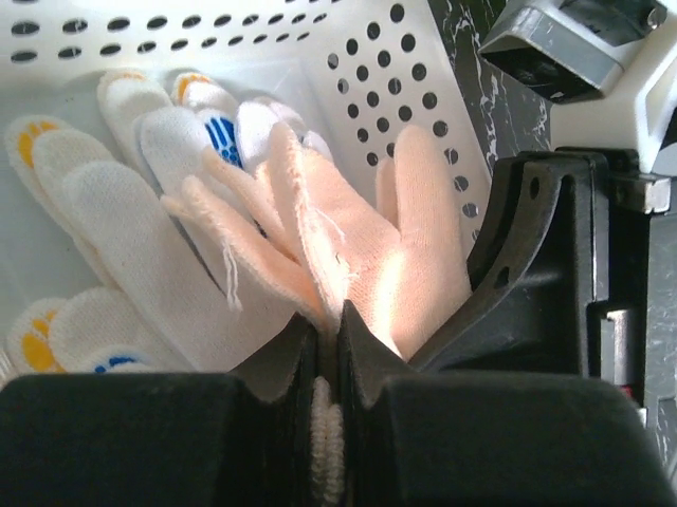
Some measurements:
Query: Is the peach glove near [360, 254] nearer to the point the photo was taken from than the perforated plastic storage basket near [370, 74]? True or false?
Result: true
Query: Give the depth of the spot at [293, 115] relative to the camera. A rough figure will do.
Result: 0.22 m
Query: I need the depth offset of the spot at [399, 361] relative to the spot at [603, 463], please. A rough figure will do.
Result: 0.06 m
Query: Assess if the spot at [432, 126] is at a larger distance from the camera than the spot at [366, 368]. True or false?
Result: true
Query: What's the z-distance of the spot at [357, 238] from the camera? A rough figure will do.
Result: 0.19 m
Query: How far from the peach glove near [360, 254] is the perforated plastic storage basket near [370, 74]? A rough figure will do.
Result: 0.11 m
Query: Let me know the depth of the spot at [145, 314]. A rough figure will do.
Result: 0.16 m
